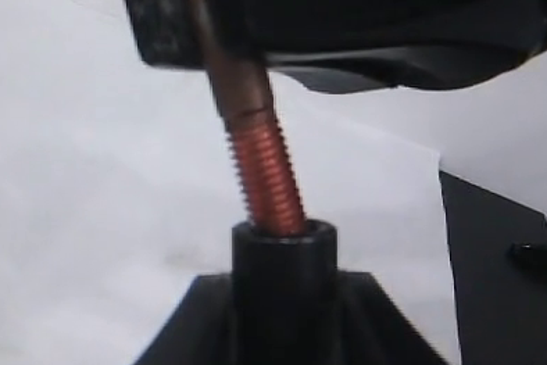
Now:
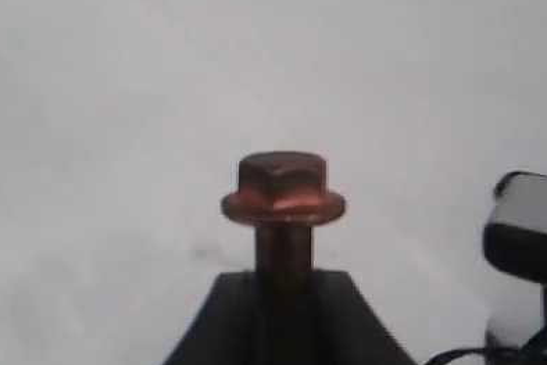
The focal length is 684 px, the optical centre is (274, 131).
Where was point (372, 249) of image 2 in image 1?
[297, 137]
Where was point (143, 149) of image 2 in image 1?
[35, 111]
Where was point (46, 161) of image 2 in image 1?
out of view
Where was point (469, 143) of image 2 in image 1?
hidden
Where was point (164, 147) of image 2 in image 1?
[58, 105]
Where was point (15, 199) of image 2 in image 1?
out of view
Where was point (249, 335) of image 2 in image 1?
on the gripper
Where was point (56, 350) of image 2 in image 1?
out of view
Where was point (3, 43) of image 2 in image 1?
out of view
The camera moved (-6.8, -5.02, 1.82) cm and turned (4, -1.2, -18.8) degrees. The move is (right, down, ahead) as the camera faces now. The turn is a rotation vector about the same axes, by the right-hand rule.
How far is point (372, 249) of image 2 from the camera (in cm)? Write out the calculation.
Match in image 1: (297, 137)
Lens distortion: small
Corrected for the turn = (297, 137) rotated by (-4, 1.2, 18.8) degrees = (300, 194)
Parallax in x = 300 - 372 = -72 px
Pixels from centre = 300 - 274 = 26 px
Depth = (focal length * move right - pixels from centre * move ahead) / parallax = (684 * (-6.8) - 26 * 1.82) / (-72) = (-4651.2 - 47.32) / (-72) = -4698.52 / (-72) = 65.3 cm
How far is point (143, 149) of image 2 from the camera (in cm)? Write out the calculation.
Match in image 1: (35, 111)
Lens distortion: small
Corrected for the turn = (35, 111) rotated by (-4, 1.2, 18.8) degrees = (63, 85)
Parallax in x = 63 - 143 = -80 px
Pixels from centre = 63 - 274 = -211 px
Depth = (focal length * move right - pixels from centre * move ahead) / parallax = (684 * (-6.8) - (-211) * 1.82) / (-80) = (-4651.2 - (-384.02)) / (-80) = -4267.18 / (-80) = 53.3 cm
